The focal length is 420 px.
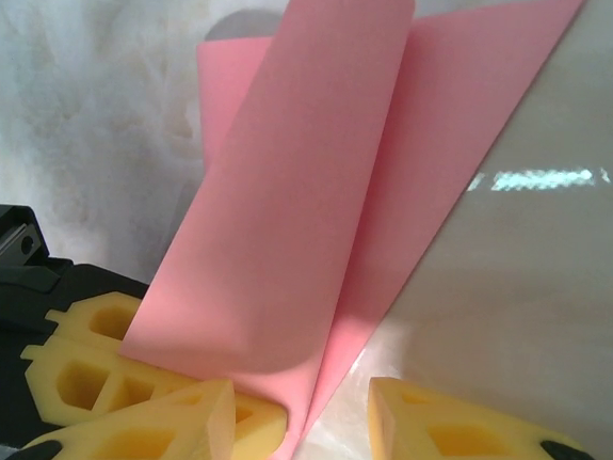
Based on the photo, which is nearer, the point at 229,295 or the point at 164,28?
the point at 229,295

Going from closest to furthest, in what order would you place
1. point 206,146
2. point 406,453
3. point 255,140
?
point 406,453 < point 255,140 < point 206,146

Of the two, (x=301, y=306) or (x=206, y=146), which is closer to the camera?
(x=301, y=306)

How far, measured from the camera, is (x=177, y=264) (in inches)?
3.51

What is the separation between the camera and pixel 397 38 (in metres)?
0.076

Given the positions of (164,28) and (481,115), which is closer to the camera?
(481,115)

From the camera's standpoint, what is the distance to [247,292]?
0.091 meters

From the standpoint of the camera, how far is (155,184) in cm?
14.2

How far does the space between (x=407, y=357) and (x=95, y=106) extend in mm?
141

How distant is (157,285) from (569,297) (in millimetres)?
80

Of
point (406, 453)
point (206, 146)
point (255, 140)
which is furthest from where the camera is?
point (206, 146)

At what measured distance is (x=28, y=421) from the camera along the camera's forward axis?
7.8 centimetres

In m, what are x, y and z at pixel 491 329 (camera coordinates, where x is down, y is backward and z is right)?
(0.019, -0.082, 0.036)

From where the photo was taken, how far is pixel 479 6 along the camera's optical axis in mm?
72

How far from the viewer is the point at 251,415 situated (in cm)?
9.7

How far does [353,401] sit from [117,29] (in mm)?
136

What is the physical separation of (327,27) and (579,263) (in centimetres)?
6.0

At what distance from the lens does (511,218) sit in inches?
2.98

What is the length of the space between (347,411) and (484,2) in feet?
0.315

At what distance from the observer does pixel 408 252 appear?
0.089 metres

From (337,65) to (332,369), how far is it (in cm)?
7.4

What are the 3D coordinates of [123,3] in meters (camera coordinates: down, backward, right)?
(-0.072, -0.132, -0.058)

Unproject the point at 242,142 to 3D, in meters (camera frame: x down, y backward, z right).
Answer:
(-0.017, -0.083, -0.013)
